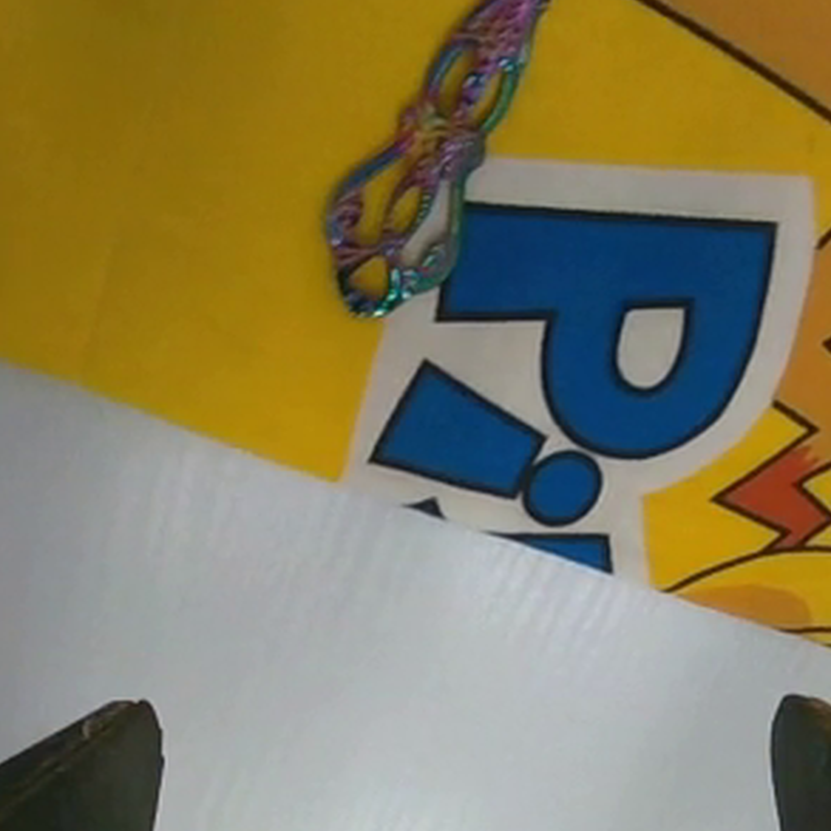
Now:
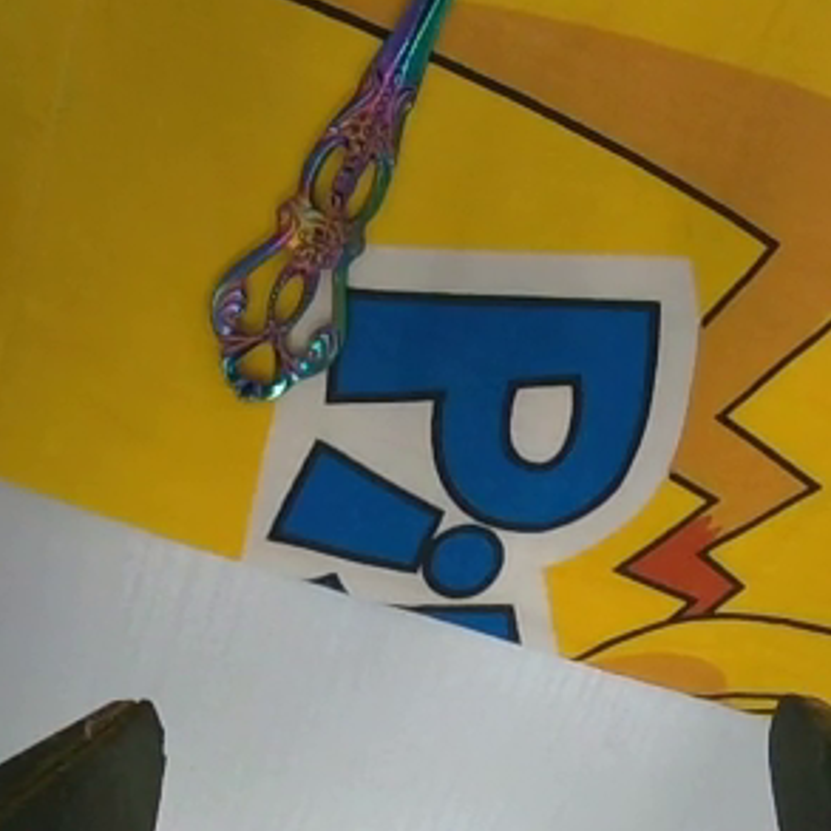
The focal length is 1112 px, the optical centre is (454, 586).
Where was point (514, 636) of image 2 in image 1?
[607, 566]
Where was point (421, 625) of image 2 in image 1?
[515, 553]
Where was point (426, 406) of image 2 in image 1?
[537, 327]
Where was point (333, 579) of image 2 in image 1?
[431, 505]
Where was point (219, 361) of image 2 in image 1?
[331, 275]
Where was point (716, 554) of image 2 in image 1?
[811, 485]
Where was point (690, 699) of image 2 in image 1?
[773, 632]
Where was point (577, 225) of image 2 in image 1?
[700, 140]
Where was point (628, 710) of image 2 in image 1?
[713, 644]
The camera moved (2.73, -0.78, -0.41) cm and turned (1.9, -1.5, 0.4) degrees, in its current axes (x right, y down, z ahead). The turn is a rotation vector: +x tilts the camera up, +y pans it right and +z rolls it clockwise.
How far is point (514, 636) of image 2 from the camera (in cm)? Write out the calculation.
Match in image 1: (607, 566)
Lens distortion: small
With the camera's turn undone = (607, 566) rotated by (-1.9, 1.5, -0.4) degrees = (637, 602)
Parallax in x = 637 - 514 = 123 px
Pixels from centre = 637 - 454 = 183 px
Depth = (focal length * move right - pixels from centre * move ahead) / parallax = (1112 * 2.73 - 183 * (-0.41)) / 123 = (3035.76 - (-75.03)) / 123 = 3110.79 / 123 = 25.3 cm
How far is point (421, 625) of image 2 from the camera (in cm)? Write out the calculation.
Match in image 1: (515, 553)
Lens distortion: small
With the camera's turn undone = (515, 553) rotated by (-1.9, 1.5, -0.4) degrees = (544, 589)
Parallax in x = 544 - 421 = 123 px
Pixels from centre = 544 - 454 = 90 px
Depth = (focal length * move right - pixels from centre * move ahead) / parallax = (1112 * 2.73 - 90 * (-0.41)) / 123 = (3035.76 - (-36.9)) / 123 = 3072.66 / 123 = 25.0 cm
